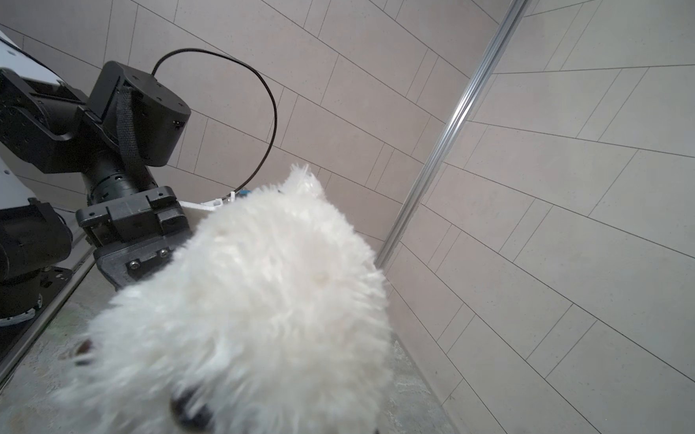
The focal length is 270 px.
the surface at (271,43) depth estimate - 61.9 cm
the surface at (520,350) camera depth - 52.8 cm
the surface at (522,291) z distance from camera - 55.9 cm
the surface at (520,350) to the surface at (52,355) straight line - 76.0 cm
estimated depth of the surface at (511,326) - 55.3 cm
the surface at (52,355) distance from lens - 31.5 cm
the surface at (407,172) camera range - 85.9 cm
